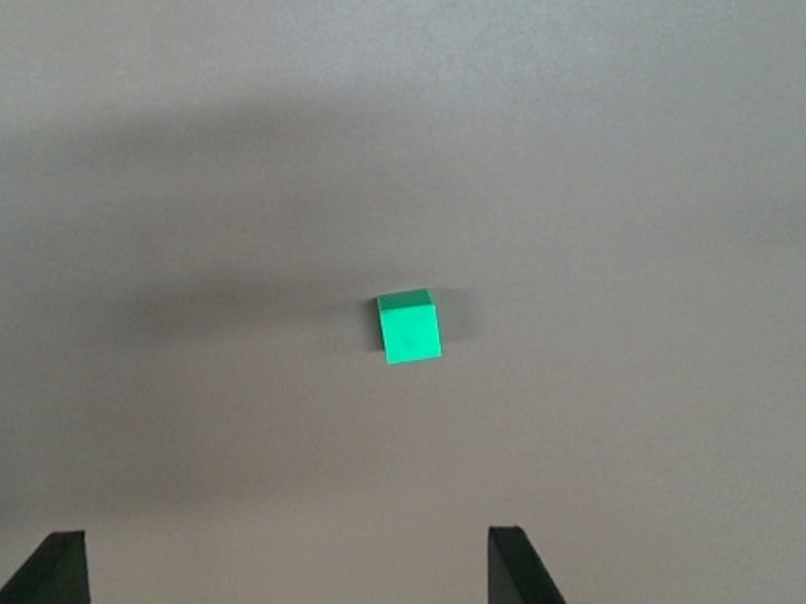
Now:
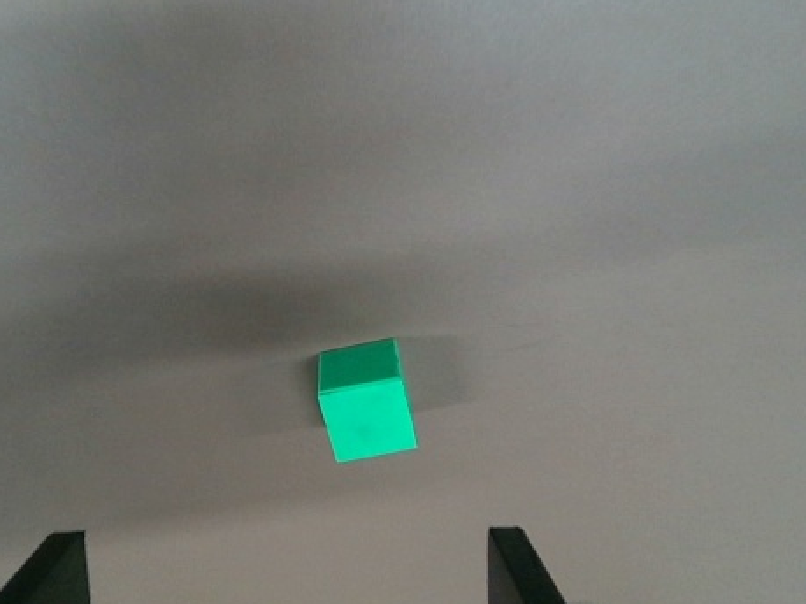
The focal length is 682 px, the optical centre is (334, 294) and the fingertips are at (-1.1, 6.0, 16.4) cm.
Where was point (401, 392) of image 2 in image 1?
[434, 316]
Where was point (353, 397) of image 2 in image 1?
[403, 316]
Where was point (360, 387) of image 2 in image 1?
[407, 309]
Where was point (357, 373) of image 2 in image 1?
[405, 302]
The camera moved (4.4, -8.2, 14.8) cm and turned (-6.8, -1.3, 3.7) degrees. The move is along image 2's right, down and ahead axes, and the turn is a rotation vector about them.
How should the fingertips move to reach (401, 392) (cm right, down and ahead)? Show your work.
Same point in image 1: (434, 316)
Lens distortion: small
Corrected for the turn = (434, 316) rotated by (6.8, 1.3, -3.7) degrees = (449, 228)
Shift in y = 228 - 392 = -164 px
Pixels from centre = 228 - 294 = -66 px
Depth = (focal length × move down - pixels from centre × move ahead) / shift = (682 × (-8.2) - (-66) × 14.8) / (-164) = (-5592.4 - (-976.8)) / (-164) = -4615.6 / (-164) = 28.1 cm
Right of the camera = (x - centre x) × depth / focal length = (401 - 334) × 28.1 / 682 = 2.8 cm
Down from the camera = (y - centre y) × depth / focal length = (392 - 294) × 28.1 / 682 = 4.0 cm
Offset = (right, down, depth) - fingertips = (2.8, 4.0, 28.1) - (-1.1, 6.0, 16.4) = (3.9, -2.0, 11.7) cm
Between the fingers? no
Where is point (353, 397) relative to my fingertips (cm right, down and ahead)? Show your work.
Same point in image 1: (403, 316)
Lens distortion: small
Corrected for the turn = (403, 316) rotated by (6.8, 1.3, -3.7) degrees = (418, 230)
Shift in y = 230 - 397 = -167 px
Pixels from centre = 230 - 294 = -64 px
Depth = (focal length × move down - pixels from centre × move ahead) / shift = (682 × (-8.2) - (-64) × 14.8) / (-167) = (-5592.4 - (-947.2)) / (-167) = -4645.2 / (-167) = 27.8 cm
Right of the camera = (x - centre x) × depth / focal length = (353 - 334) × 27.8 / 682 = 0.8 cm
Down from the camera = (y - centre y) × depth / focal length = (397 - 294) × 27.8 / 682 = 4.2 cm
Offset = (right, down, depth) - fingertips = (0.8, 4.2, 27.8) - (-1.1, 6.0, 16.4) = (1.9, -1.8, 11.4) cm
Between the fingers? no
